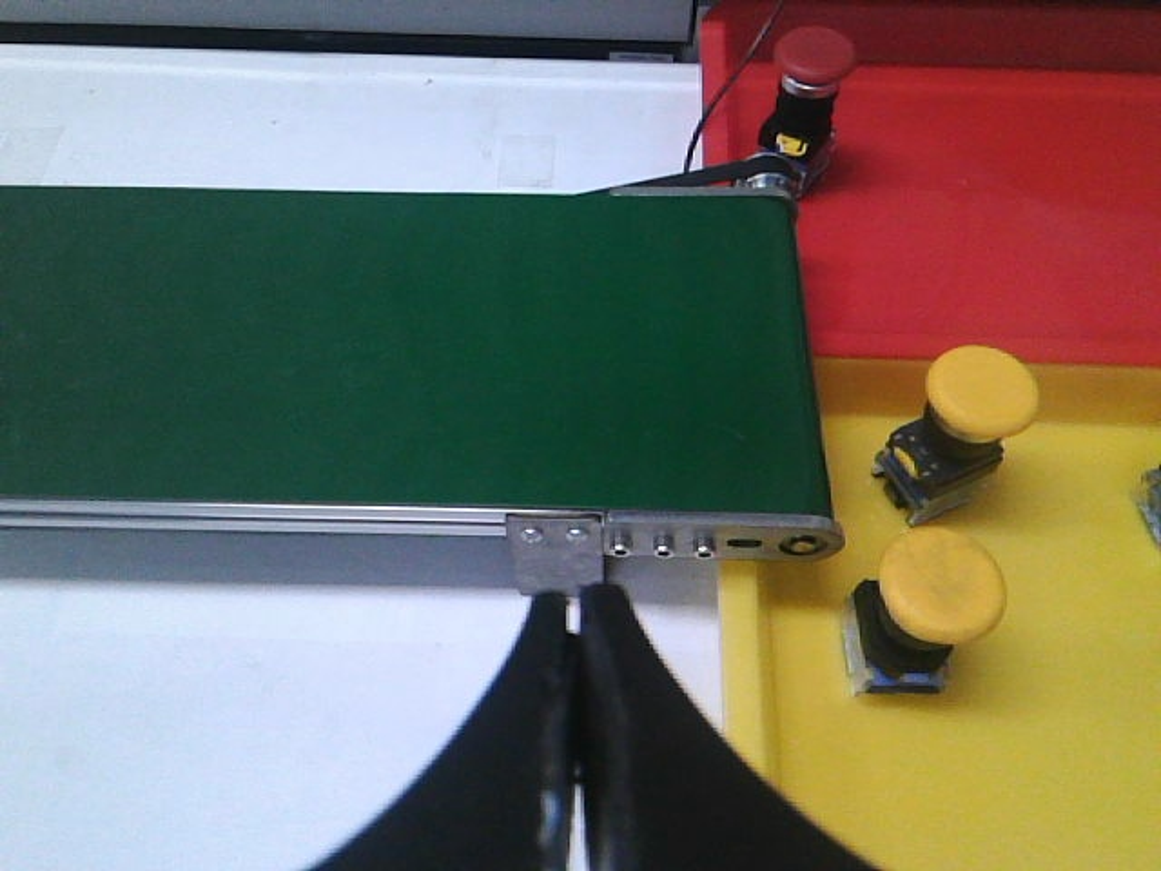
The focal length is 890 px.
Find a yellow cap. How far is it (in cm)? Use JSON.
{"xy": [940, 585], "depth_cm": 27.7}
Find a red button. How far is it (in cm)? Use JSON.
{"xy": [817, 55], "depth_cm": 41.5}
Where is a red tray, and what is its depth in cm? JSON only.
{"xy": [985, 207], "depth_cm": 46.7}
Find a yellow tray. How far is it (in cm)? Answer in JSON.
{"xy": [1022, 770], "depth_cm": 31.9}
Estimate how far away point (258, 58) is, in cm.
54.3
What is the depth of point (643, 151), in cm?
49.8
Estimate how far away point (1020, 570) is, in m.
0.36
